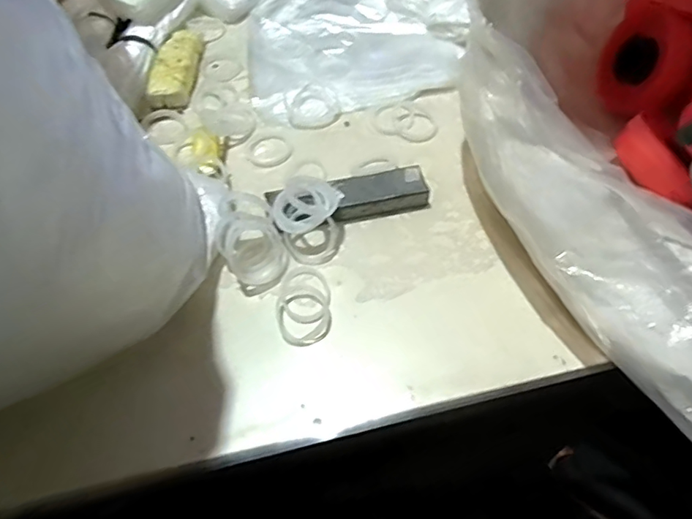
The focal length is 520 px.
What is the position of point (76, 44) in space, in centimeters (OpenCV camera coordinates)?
(-19.8, -15.8, 38.0)

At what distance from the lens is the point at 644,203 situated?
50.0 cm

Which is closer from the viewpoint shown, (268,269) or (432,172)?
(268,269)

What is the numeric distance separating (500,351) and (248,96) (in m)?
0.497

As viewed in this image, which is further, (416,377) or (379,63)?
(379,63)

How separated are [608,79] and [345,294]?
461mm

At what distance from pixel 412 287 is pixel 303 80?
352 millimetres

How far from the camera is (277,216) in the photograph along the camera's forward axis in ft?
1.905

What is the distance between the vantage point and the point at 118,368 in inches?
22.40

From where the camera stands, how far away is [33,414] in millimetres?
521

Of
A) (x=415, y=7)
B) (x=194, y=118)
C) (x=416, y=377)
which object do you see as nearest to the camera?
(x=416, y=377)

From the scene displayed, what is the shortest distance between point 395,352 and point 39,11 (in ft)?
1.323

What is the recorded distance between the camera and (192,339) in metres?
0.570

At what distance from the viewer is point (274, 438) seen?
18.99 inches

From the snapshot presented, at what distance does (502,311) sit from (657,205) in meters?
0.177

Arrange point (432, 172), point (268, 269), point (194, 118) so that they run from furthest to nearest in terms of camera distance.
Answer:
point (194, 118)
point (432, 172)
point (268, 269)

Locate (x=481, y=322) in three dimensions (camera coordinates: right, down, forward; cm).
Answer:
(14.2, 6.6, 54.1)

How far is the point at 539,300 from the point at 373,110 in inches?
13.71

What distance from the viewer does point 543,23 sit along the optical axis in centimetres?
56.2

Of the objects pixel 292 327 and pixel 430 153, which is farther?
pixel 430 153

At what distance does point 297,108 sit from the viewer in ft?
2.347

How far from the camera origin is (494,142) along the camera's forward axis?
550 millimetres

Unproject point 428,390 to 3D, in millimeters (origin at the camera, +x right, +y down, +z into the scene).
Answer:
(80, 128, 503)
